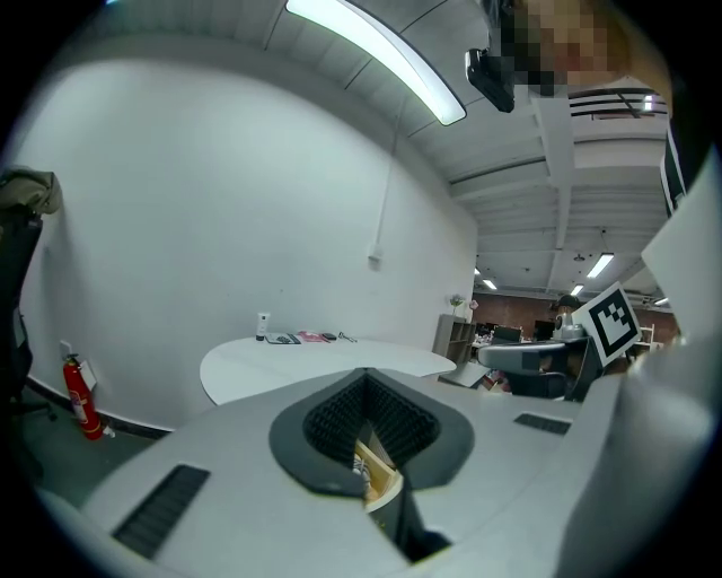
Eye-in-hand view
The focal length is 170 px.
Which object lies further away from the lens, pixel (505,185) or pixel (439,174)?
pixel (439,174)
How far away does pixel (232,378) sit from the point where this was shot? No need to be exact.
The depth is 0.3 m.
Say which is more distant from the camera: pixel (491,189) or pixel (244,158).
That's pixel (491,189).
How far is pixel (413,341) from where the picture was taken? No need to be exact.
Depth: 1.4 m.
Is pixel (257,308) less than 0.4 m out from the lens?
nope
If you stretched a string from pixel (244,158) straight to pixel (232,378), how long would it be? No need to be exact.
That's roughly 0.9 m.
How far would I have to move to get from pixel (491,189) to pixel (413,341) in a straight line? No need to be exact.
About 1.7 m apart.
